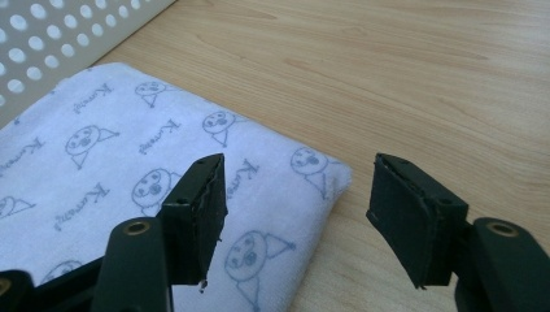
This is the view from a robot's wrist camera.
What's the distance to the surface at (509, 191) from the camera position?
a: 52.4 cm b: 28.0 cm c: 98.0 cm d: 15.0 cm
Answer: d
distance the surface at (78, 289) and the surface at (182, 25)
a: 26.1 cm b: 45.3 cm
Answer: a
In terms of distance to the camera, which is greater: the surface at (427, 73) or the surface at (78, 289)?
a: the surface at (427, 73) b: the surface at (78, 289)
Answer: a
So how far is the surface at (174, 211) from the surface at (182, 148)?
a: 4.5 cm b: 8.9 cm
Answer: b
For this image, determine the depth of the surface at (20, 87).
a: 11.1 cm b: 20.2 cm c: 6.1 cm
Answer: b
